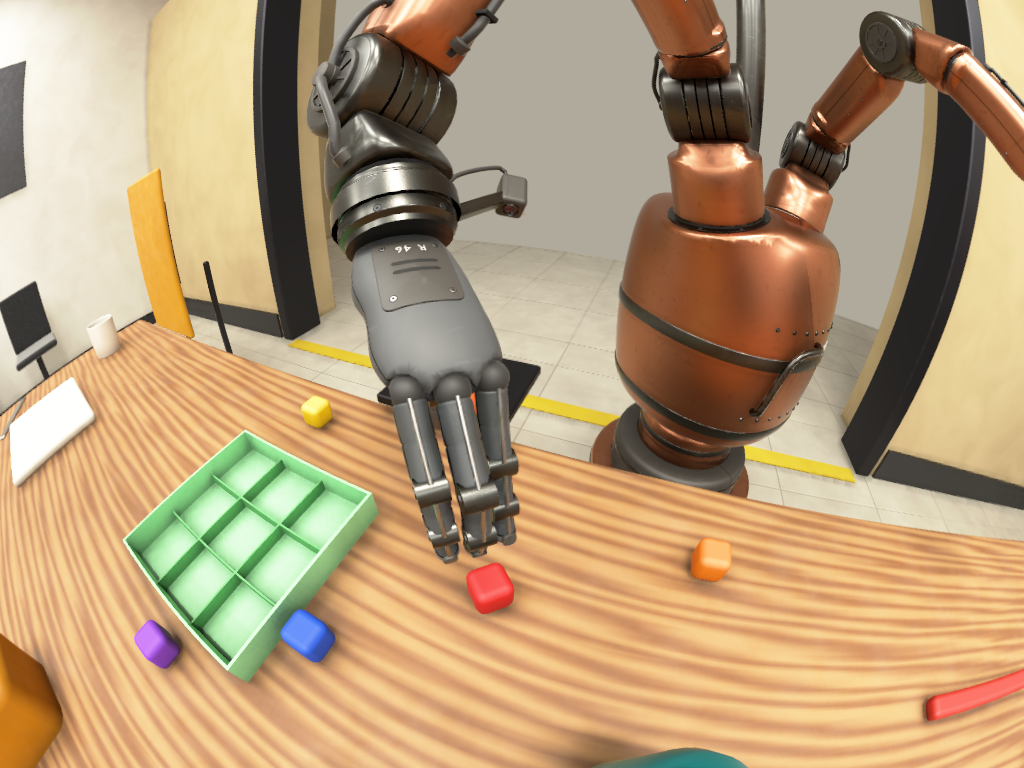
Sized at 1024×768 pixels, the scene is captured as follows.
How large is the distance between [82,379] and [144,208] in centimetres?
118.4

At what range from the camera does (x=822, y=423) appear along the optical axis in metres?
1.73

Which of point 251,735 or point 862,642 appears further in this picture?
point 862,642

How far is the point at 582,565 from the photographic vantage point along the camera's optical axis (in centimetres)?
32.8

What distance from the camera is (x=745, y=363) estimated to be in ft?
1.52

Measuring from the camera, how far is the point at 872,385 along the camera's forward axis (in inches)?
53.61

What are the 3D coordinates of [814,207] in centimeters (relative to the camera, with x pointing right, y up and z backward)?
(51.7, 30.2, -46.9)

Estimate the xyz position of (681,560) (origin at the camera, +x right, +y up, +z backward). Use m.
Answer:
(0.166, -0.173, -0.327)

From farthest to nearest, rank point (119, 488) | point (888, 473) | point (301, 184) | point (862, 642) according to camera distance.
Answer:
point (301, 184)
point (888, 473)
point (119, 488)
point (862, 642)

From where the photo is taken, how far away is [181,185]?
207.9 cm

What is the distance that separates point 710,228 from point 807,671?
0.51m

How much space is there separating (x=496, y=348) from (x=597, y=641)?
0.859ft

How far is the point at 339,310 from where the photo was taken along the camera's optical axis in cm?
279.7

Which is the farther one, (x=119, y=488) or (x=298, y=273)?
(x=298, y=273)

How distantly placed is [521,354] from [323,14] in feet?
20.10

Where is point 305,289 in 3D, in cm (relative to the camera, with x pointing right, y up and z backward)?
(-141.8, 64.9, -234.0)

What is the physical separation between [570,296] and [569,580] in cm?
299.4

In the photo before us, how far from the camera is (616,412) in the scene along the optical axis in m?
1.80

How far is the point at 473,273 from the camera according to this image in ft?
11.82

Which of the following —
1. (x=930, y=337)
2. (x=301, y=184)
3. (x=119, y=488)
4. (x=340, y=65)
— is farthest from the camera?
(x=301, y=184)

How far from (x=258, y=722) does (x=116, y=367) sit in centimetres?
93.2

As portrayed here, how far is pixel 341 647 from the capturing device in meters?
0.24

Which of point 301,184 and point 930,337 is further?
point 301,184
